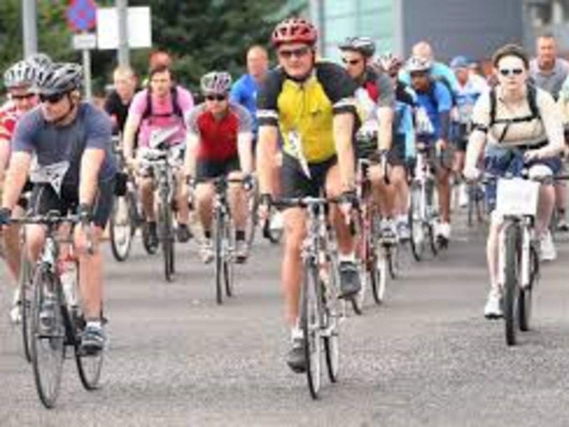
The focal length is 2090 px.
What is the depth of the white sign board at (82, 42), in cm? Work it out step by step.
Opposite edges: (72, 40), (96, 40)
Real size ≈ 33.4 cm
Apparent size = 96 - 72 = 24 px
Distance from the camera = focal length · real size / apparent size = 2090 · 33.4 / 24 = 2908.6 cm
